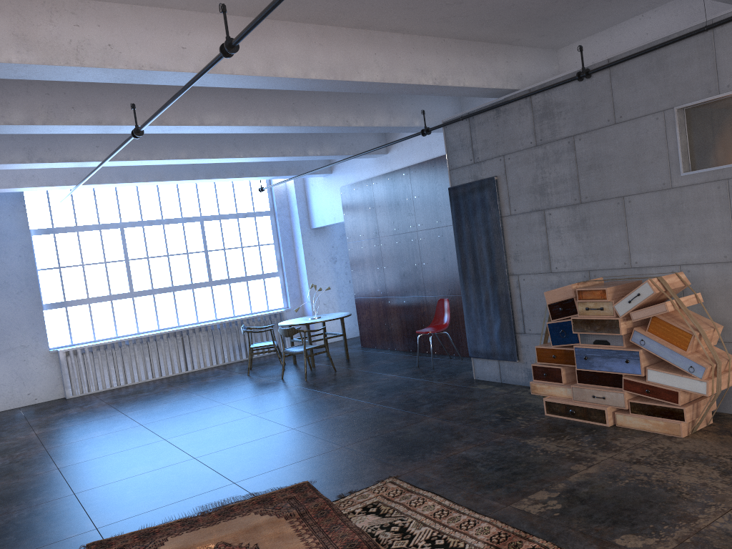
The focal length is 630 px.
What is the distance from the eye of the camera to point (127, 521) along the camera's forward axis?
4899 millimetres

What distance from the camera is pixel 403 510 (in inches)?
172

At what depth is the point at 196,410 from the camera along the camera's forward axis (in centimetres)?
862

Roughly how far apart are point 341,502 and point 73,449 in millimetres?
4301

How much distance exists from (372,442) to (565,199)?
3206 mm

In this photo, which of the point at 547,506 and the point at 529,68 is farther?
the point at 529,68

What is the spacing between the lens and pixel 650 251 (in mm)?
5956

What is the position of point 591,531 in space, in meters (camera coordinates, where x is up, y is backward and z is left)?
(-1.44, -3.75, -1.18)

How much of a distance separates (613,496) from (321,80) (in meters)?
4.30

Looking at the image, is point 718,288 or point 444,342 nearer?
point 718,288

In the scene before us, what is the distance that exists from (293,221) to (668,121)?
926 cm

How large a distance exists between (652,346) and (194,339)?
9268 mm

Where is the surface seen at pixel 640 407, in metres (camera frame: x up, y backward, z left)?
(-1.02, -5.41, -2.12)

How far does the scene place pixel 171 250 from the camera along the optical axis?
12.4 meters

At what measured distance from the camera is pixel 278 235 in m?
13.7

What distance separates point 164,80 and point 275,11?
1.12 meters

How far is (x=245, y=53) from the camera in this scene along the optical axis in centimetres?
545

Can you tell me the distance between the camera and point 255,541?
4.16 m

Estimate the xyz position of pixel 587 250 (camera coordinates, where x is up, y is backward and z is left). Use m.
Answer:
(0.39, -6.54, -2.01)

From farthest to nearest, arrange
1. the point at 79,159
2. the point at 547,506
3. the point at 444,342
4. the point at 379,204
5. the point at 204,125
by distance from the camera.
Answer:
the point at 379,204 > the point at 444,342 > the point at 79,159 > the point at 204,125 > the point at 547,506

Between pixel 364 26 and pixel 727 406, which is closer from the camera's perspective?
pixel 727 406

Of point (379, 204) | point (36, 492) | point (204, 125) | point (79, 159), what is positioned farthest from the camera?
point (379, 204)

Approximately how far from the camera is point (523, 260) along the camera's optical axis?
7.28 metres
